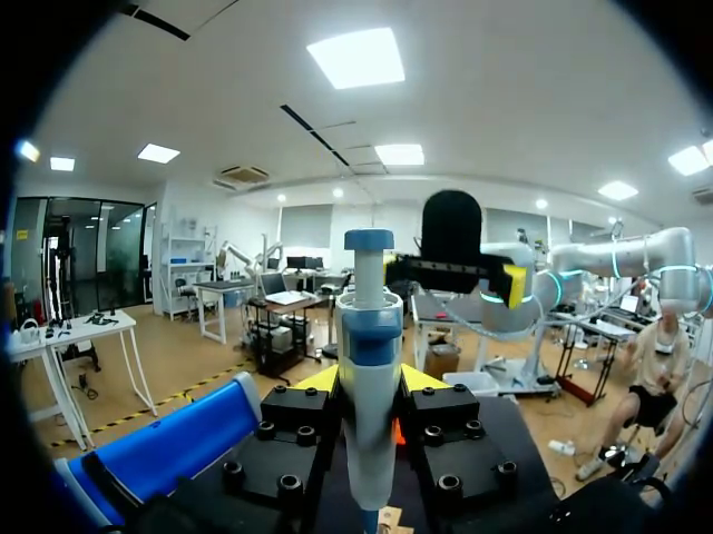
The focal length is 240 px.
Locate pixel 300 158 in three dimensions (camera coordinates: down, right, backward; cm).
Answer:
(-178.5, -100.5, -311.5)

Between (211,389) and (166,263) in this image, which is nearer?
(211,389)

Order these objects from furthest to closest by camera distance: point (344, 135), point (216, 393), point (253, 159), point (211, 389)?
point (253, 159), point (344, 135), point (211, 389), point (216, 393)

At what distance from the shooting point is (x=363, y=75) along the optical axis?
4.267 feet

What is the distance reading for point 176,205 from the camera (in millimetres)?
3284

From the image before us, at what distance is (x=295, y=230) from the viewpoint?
5.960m

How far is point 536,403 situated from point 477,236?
7.420 feet

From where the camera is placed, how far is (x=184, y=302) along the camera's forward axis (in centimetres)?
337.2

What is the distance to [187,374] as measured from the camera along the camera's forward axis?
168.4 cm

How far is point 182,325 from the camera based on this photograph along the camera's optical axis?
292.2 centimetres

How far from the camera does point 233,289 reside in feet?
8.901

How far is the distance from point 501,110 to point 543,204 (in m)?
3.166

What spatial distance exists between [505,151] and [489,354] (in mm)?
2707

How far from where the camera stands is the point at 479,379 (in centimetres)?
167.1

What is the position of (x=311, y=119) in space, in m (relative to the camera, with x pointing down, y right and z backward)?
(-1.685, -0.596, -2.055)

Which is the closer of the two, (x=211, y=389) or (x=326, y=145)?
(x=211, y=389)

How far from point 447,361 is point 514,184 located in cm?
302.7

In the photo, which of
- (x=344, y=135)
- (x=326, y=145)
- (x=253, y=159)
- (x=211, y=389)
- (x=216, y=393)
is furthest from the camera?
(x=253, y=159)

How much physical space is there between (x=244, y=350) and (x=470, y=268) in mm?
2940

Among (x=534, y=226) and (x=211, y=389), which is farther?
(x=534, y=226)

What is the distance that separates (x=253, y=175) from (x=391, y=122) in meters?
2.710

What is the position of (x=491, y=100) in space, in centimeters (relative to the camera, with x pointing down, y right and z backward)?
(-155.4, 108.8, -141.7)

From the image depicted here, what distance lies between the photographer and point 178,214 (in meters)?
3.358
